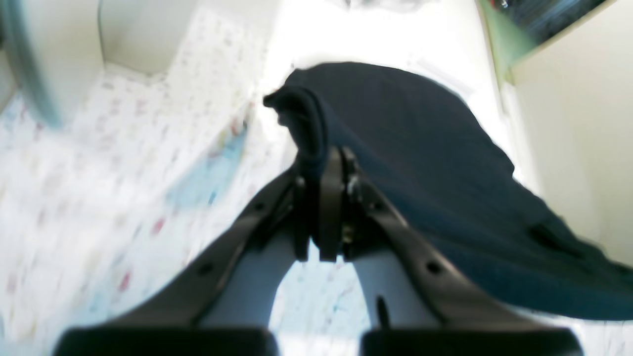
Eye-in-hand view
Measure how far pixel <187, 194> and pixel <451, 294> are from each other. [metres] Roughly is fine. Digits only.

0.31

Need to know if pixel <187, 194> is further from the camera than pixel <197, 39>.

No

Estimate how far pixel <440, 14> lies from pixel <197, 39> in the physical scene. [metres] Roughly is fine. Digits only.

0.71

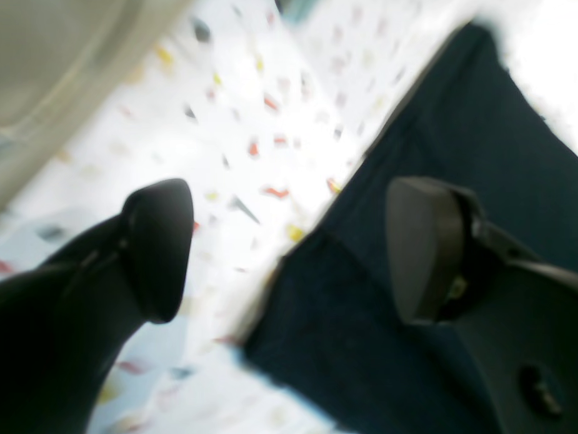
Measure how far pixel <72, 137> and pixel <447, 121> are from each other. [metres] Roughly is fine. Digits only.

0.26

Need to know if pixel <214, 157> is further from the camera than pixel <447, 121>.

No

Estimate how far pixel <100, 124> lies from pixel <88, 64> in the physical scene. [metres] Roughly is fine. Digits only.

0.03

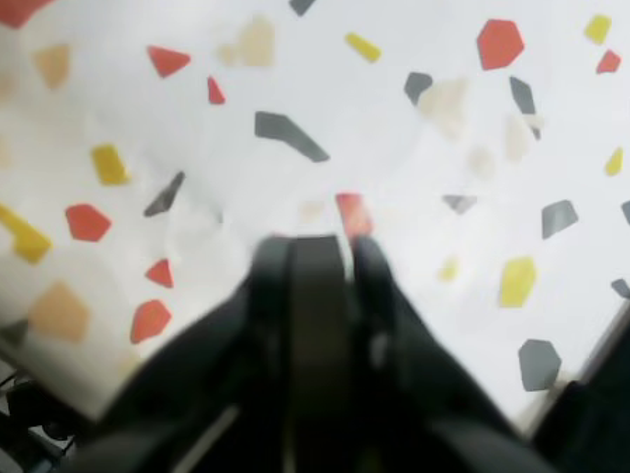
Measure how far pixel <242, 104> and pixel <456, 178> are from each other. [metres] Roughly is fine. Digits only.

0.06

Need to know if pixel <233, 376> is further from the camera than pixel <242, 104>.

No

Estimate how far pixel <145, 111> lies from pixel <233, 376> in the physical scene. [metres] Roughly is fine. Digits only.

0.10

